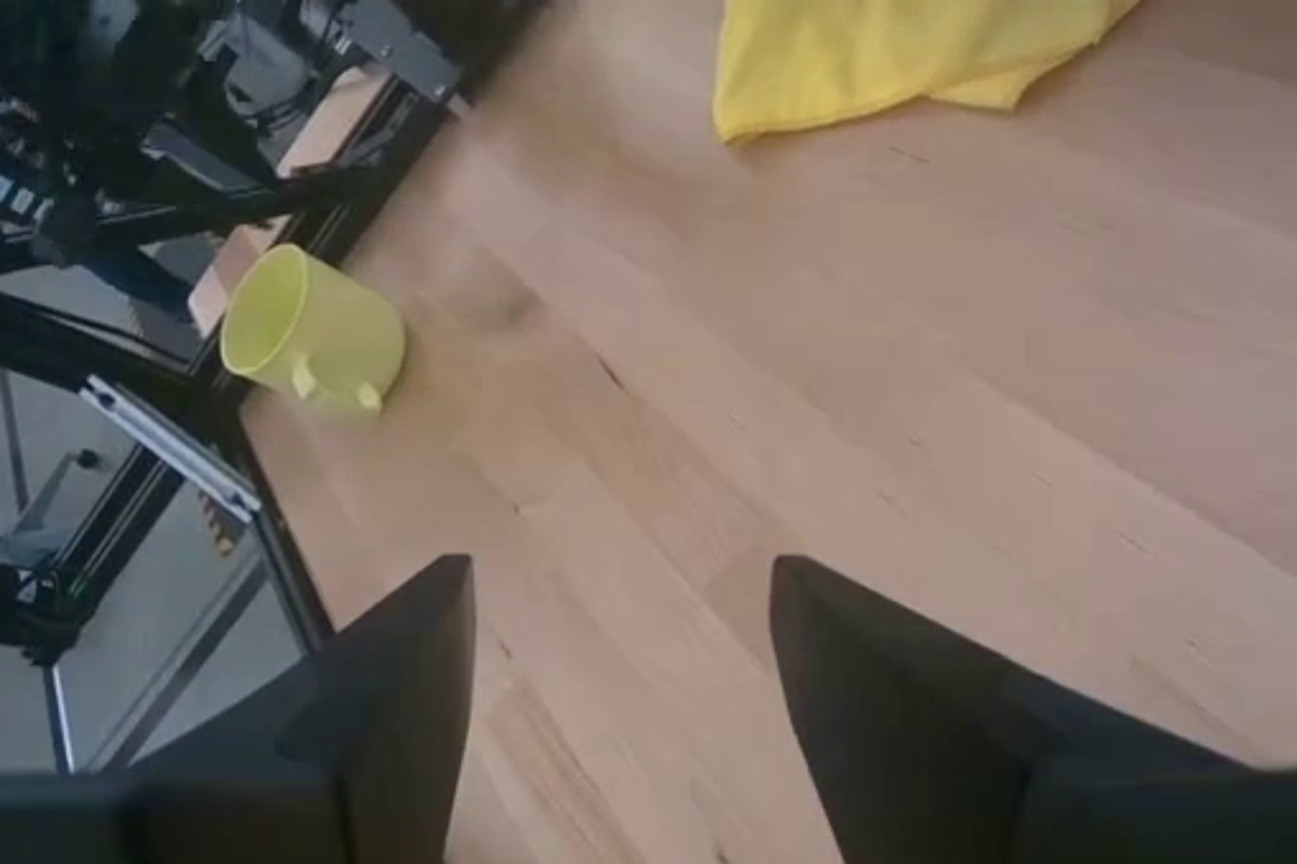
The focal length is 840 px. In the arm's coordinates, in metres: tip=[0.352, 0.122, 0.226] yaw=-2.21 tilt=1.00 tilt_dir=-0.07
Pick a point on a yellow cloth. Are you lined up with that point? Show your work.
Yellow cloth: at (821, 59)
Going straight down, the gripper lands at: (1053, 742)
Error right in the image ~ -0.029 m
Error up in the image ~ 0.315 m
Image right, in the arm's axes = (cos(yaw), sin(yaw)) = (cos(-2.21), sin(-2.21)) = (-0.597, -0.803)
Image up, in the arm's axes = (-sin(yaw), cos(yaw)) = (0.803, -0.597)
Move = error right * image right + error up * image up = -0.029 * (-0.597, -0.803) + 0.315 * (0.803, -0.597) = (0.270, -0.165) m
New position = tip + move = (0.352, 0.122) + (0.270, -0.165) = (0.622, -0.043) m
Distance to move = sqrt(0.270**2 + (-0.165)**2) = 0.316 m
Lined up (within 0.02 m)? 0.316 >= 0.02, so no
